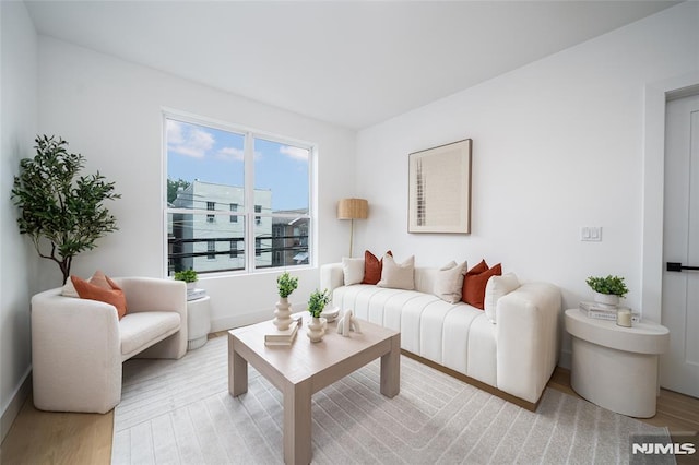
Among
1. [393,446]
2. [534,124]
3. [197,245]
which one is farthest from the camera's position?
[197,245]

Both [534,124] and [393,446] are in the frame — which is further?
[534,124]

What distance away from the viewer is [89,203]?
2.04 m

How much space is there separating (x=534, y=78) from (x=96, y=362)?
13.4 feet

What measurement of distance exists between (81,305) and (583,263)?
12.1 ft

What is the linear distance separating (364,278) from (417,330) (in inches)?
44.3

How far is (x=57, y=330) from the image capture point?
162 centimetres

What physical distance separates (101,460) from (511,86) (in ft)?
13.3

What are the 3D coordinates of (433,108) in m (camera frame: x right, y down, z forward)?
(1.04, -1.54, 3.25)

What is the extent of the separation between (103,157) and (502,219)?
3.87 m

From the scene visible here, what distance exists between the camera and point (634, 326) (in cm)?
171

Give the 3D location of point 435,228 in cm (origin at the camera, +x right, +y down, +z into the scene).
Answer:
(104, -5, 319)

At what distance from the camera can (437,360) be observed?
2.19m

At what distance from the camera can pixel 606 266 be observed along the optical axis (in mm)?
2080

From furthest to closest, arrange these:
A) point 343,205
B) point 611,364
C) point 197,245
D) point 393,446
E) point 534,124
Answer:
point 343,205, point 197,245, point 534,124, point 611,364, point 393,446

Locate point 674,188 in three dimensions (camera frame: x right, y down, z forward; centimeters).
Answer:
(238, -32, 192)

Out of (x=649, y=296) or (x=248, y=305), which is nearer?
(x=649, y=296)

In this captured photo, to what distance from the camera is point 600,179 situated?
2.11m

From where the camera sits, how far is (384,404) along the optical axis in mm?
1752

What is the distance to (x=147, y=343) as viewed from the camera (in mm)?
1946

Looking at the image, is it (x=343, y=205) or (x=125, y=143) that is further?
(x=343, y=205)

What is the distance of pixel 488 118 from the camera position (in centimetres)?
275

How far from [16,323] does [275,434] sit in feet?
6.22
